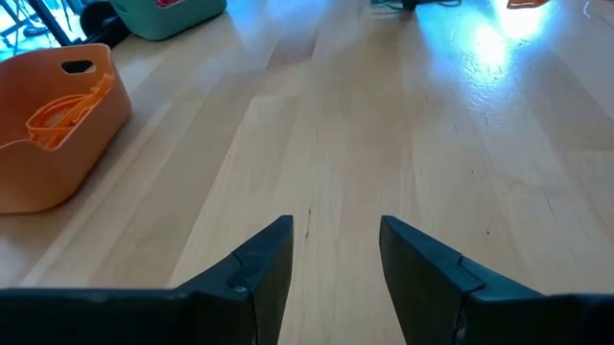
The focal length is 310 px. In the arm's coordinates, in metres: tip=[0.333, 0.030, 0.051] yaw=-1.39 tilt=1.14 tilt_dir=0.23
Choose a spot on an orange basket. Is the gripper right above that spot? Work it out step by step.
Orange basket: at (48, 162)
Spot straight below the gripper: (345, 299)
Offset right in the picture ≈ -0.183 m
Offset up in the picture ≈ 0.083 m
Picture right, in the arm's axes = (cos(yaw), sin(yaw)) = (cos(-1.39), sin(-1.39)) = (0.180, -0.984)
Picture up, in the arm's axes = (-sin(yaw), cos(yaw)) = (0.984, 0.180)
Move = offset right · picture right + offset up · picture up = -0.183 · (0.180, -0.984) + 0.083 · (0.984, 0.180) = (0.049, 0.195) m
Target = tip + move = (0.333, 0.030) + (0.049, 0.195) = (0.382, 0.225) m
Distance to move = √(0.049² + 0.195²) = 0.201 m
Lined up (within 0.02 m)? 0.201 ≥ 0.02, so no
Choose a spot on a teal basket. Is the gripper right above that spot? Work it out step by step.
Teal basket: at (154, 22)
Spot straight below the gripper: (345, 299)
Offset right in the picture ≈ -0.210 m
Offset up in the picture ≈ 0.348 m
Picture right, in the arm's axes = (cos(yaw), sin(yaw)) = (cos(-1.39), sin(-1.39)) = (0.180, -0.984)
Picture up, in the arm's axes = (-sin(yaw), cos(yaw)) = (0.984, 0.180)
Move = offset right · picture right + offset up · picture up = -0.210 · (0.180, -0.984) + 0.348 · (0.984, 0.180) = (0.305, 0.269) m
Target = tip + move = (0.333, 0.030) + (0.305, 0.269) = (0.638, 0.299) m
Distance to move = √(0.305² + 0.269²) = 0.407 m
Lined up (within 0.02 m)? 0.407 ≥ 0.02, so no
